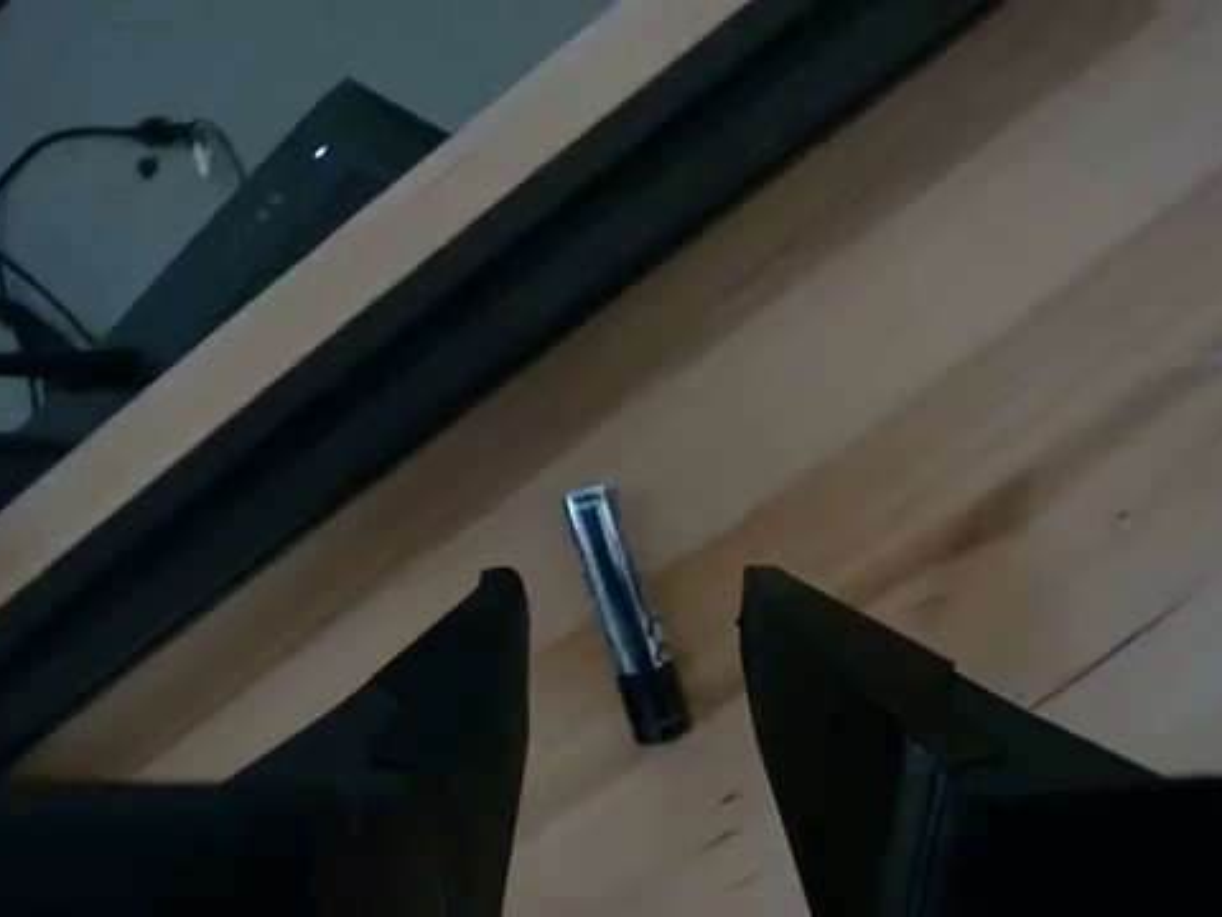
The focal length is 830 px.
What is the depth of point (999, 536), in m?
0.131
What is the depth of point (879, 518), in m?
0.134
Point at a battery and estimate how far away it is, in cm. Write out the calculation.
Position in the image: (637, 648)
Edge pixels: (588, 488), (666, 739)
Span in pixels = sqrt((666 - 588)^2 + (739 - 488)^2) = 263 px
Actual span ≈ 4.4 cm
Distance = focal length * actual span / span in pixels = 830 * 4.4 / 263 = 13.9 cm
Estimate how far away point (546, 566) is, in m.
0.143
